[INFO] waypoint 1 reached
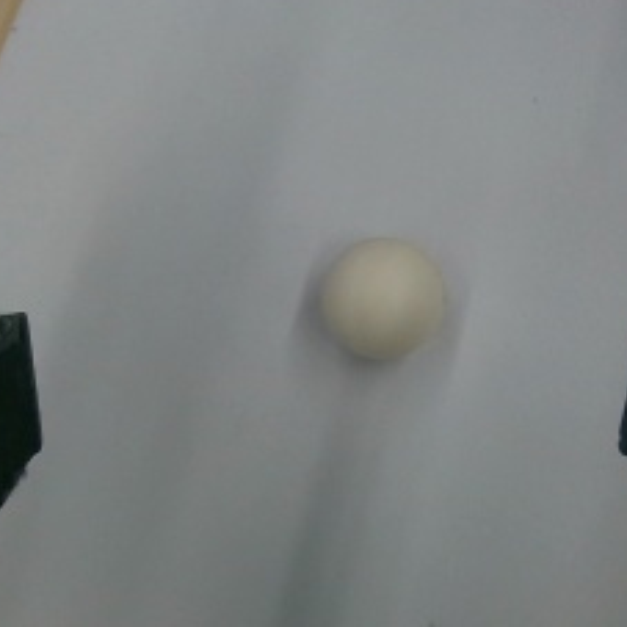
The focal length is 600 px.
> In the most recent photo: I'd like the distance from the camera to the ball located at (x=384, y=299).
183 millimeters
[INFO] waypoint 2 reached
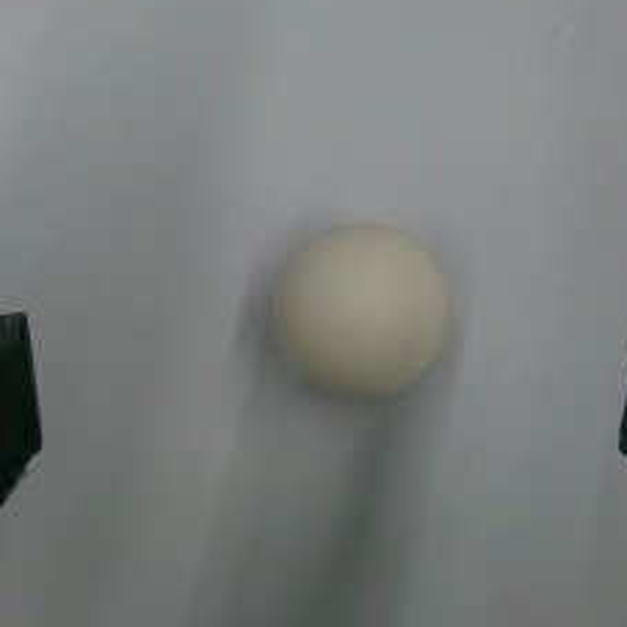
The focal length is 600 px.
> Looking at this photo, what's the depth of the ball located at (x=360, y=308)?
124 millimeters
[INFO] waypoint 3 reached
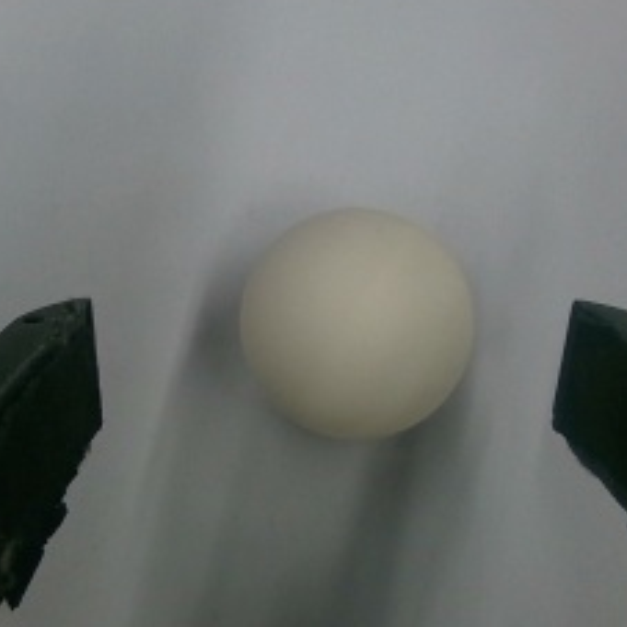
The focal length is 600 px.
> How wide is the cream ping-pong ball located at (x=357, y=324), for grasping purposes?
37 millimeters
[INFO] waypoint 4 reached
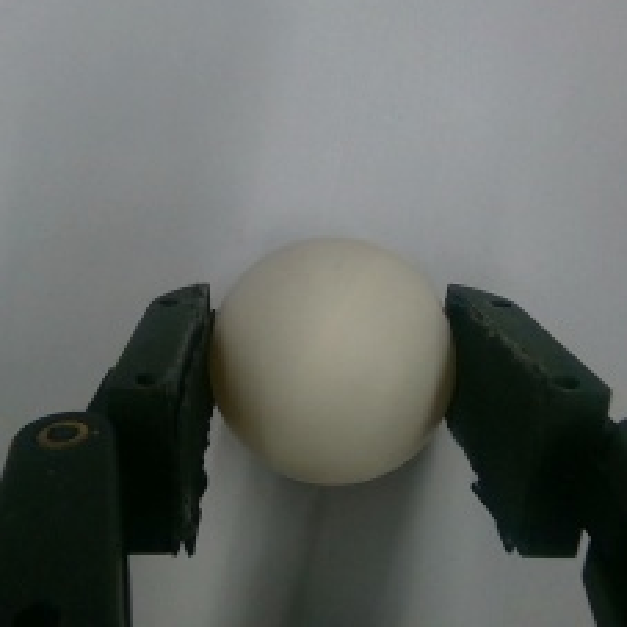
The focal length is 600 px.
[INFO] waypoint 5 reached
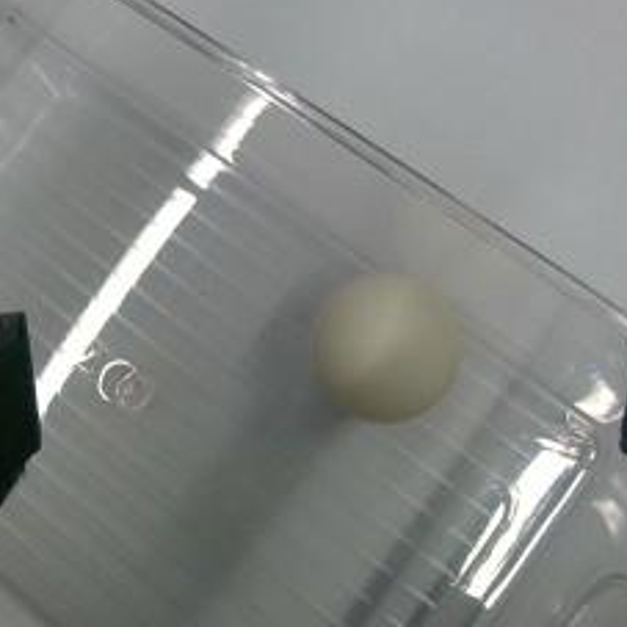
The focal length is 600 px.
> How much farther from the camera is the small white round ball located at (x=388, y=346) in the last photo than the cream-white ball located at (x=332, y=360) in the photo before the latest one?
80 millimeters
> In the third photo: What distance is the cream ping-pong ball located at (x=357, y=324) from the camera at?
91 millimeters
